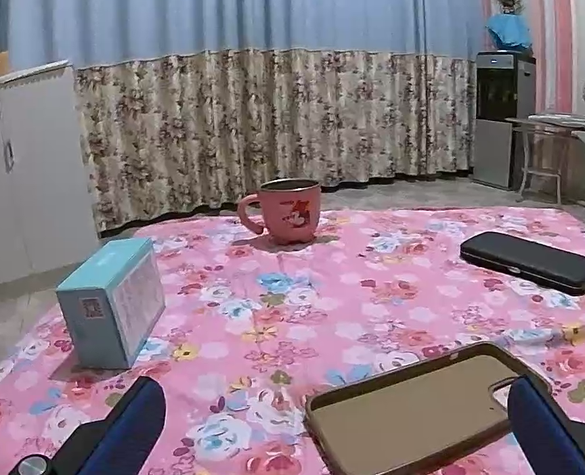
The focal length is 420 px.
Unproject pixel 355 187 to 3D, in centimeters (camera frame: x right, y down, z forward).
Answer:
(44.2, -35.3, 291.6)

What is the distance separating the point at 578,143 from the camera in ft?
7.434

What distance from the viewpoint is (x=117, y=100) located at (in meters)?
2.091

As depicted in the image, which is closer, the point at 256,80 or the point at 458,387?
the point at 458,387

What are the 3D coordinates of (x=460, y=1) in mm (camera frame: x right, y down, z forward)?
(1259, -1894, 2725)

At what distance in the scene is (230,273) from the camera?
0.454 m

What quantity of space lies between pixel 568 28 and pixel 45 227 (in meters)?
3.367

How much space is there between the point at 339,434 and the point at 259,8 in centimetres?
254.2

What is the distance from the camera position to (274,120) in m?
2.526

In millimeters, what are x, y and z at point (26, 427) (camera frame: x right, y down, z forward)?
(-183, 122, 218)

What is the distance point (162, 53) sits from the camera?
6.911 feet

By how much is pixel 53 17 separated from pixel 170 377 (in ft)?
7.316

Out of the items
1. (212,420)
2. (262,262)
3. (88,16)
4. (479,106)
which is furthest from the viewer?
(479,106)

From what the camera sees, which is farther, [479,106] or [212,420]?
[479,106]

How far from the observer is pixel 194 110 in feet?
7.509

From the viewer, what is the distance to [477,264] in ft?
1.422

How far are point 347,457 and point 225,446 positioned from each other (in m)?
0.069

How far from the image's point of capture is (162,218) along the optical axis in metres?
2.436

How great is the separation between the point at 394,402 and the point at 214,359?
0.441 feet

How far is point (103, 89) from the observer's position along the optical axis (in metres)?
2.023

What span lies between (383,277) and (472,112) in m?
3.092

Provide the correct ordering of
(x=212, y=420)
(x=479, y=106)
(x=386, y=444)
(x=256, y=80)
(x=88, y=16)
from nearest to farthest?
(x=386, y=444) → (x=212, y=420) → (x=88, y=16) → (x=256, y=80) → (x=479, y=106)

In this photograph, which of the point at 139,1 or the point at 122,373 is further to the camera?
the point at 139,1
